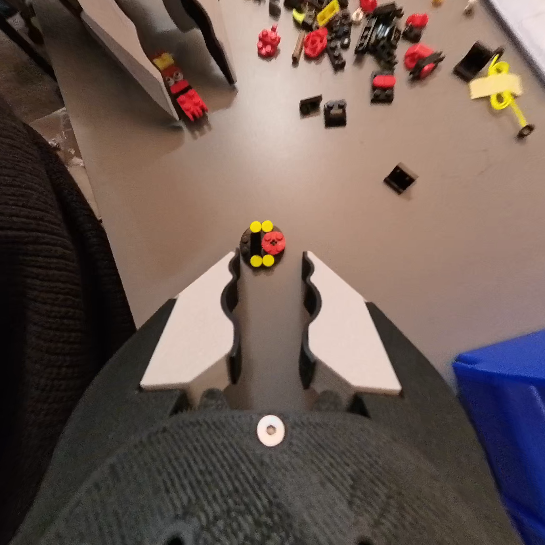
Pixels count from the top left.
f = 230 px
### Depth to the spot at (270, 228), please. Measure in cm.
15.8 centimetres

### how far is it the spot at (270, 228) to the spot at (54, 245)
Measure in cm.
12.8 centimetres

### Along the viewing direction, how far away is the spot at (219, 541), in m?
0.037 metres

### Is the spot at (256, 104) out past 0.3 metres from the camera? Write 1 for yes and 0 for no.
0

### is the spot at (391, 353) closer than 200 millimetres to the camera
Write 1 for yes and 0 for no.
1

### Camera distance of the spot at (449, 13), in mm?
180 millimetres

